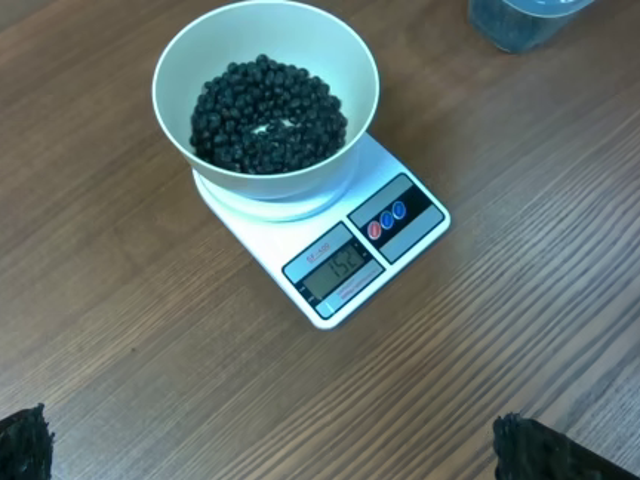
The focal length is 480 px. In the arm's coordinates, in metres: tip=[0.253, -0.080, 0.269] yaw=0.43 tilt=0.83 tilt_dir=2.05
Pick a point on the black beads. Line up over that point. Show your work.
Black beads: pixel (267, 114)
Spot straight below the gripper: (299, 449)
Gap right in the picture ≈ -0.027 m
Gap up in the picture ≈ 0.263 m
Picture right, in the arm's axes = (cos(yaw), sin(yaw)) = (cos(0.43), sin(0.43)) = (0.909, 0.417)
Picture up, in the arm's axes = (-sin(yaw), cos(yaw)) = (-0.417, 0.909)
Move = gap right × picture right + gap up × picture up = -0.027 × (0.909, 0.417) + 0.263 × (-0.417, 0.909) = (-0.134, 0.228) m
Target = tip + move = (0.253, -0.080) + (-0.134, 0.228) = (0.119, 0.148) m
Distance to move = √((-0.134)² + 0.228²) = 0.264 m
Lined up before the move (within 0.02 m)? 0.264 ≥ 0.02, so no
